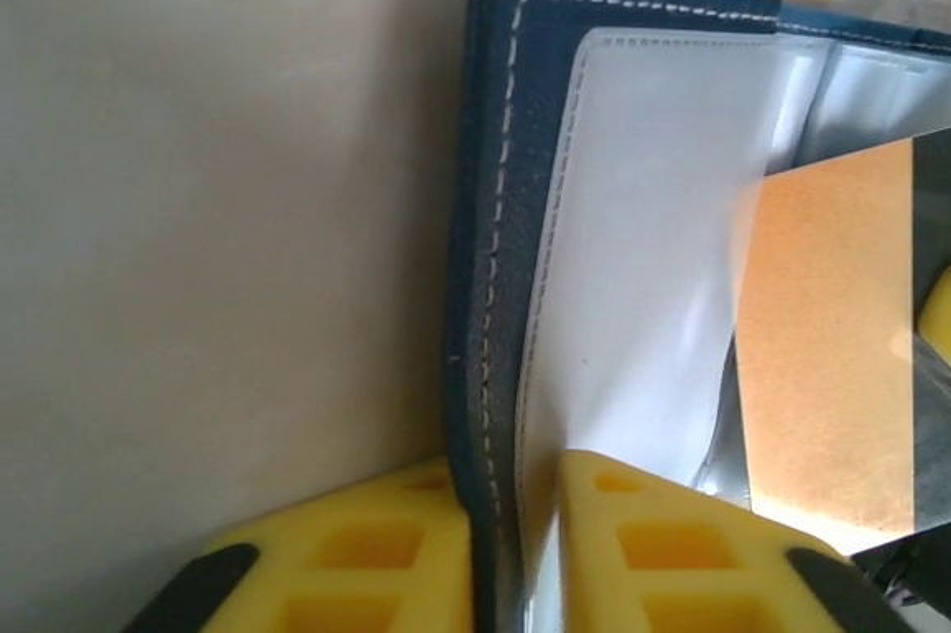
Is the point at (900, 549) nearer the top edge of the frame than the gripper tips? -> no
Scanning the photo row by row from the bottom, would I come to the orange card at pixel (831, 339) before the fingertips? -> no
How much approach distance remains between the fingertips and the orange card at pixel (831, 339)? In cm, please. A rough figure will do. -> about 3 centimetres
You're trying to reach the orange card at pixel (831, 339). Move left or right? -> right
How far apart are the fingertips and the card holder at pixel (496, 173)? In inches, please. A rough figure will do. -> about 2 inches
